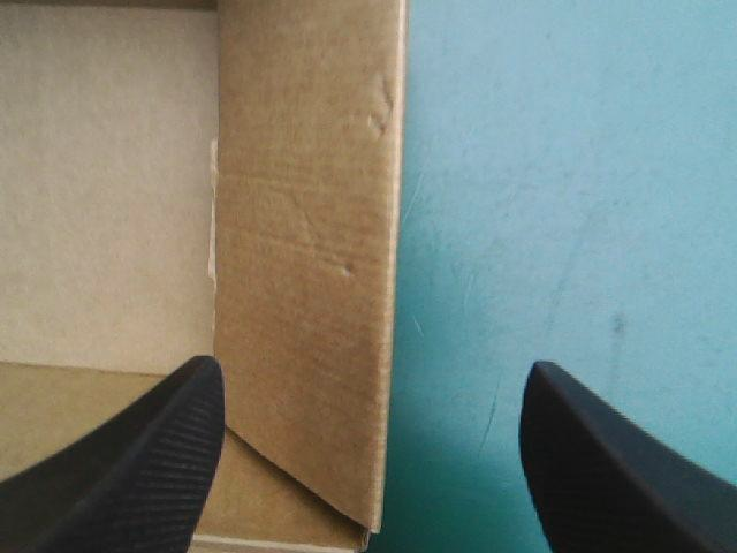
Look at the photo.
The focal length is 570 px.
> How long is a straight line from the fingertips to the box near <200, 152> (millimetres)?
About 198 mm from the box near <200, 152>.
